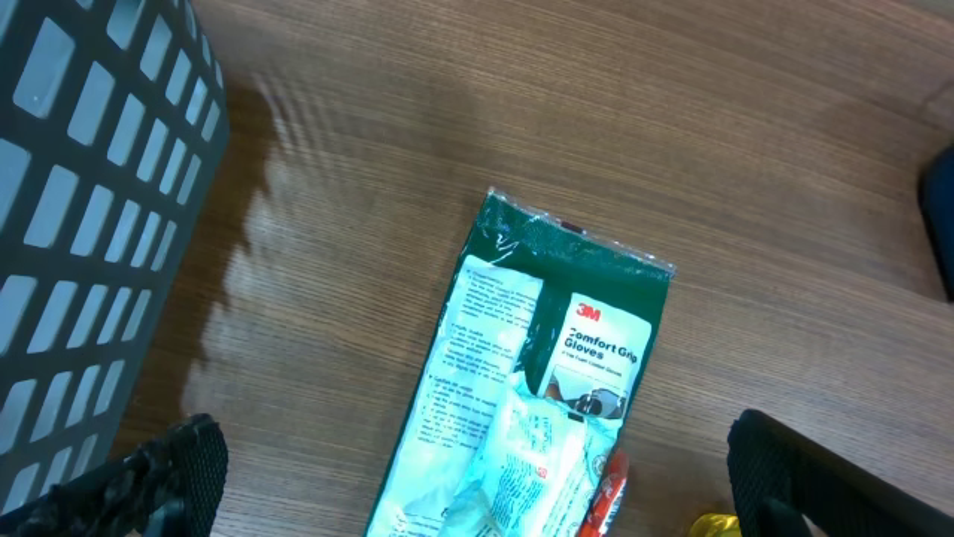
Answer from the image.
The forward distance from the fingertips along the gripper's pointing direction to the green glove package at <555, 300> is 19.3 cm.
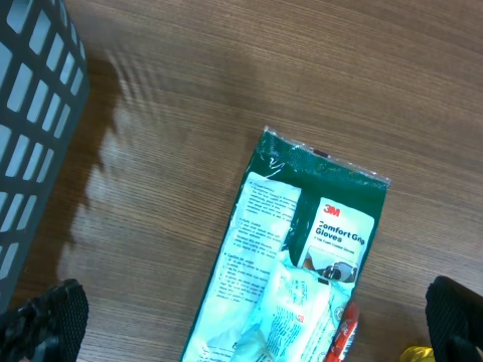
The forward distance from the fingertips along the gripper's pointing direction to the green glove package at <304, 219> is 18.3 cm.
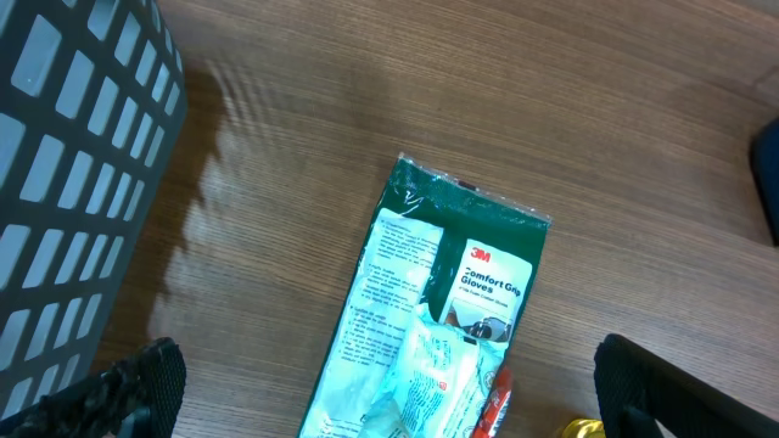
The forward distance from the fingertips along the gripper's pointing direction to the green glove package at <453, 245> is 19.3 cm.
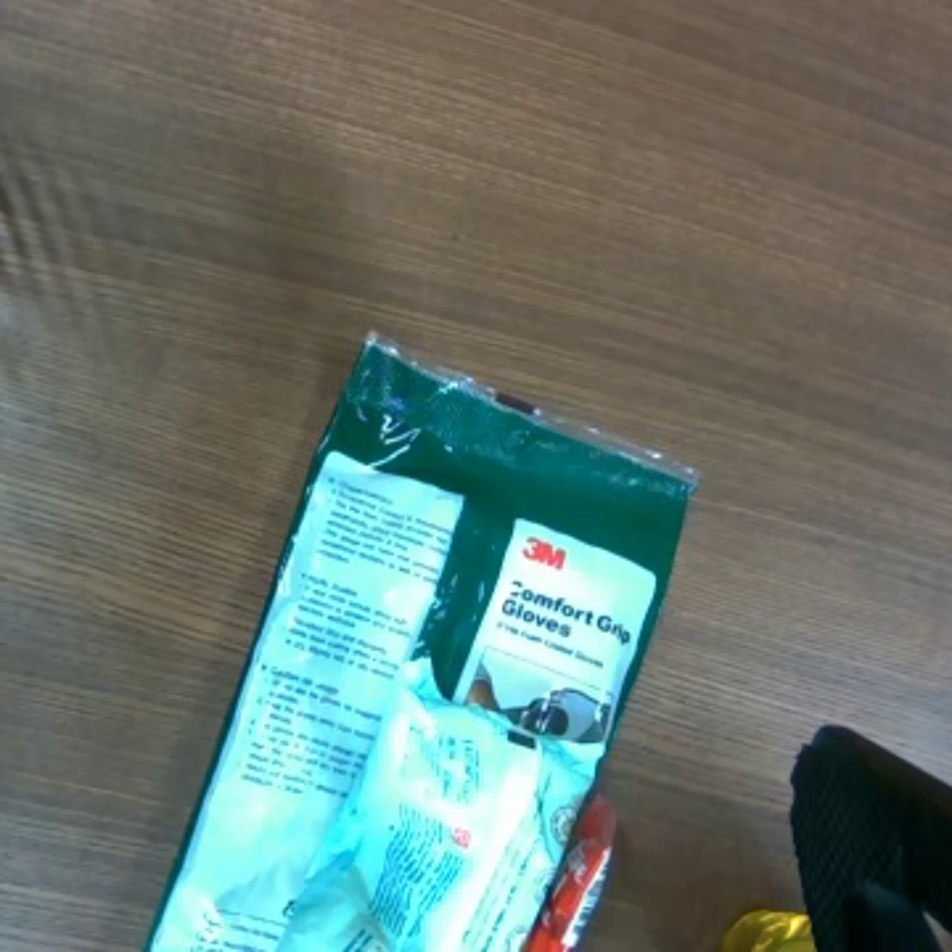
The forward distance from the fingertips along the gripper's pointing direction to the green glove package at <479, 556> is 18.7 cm.
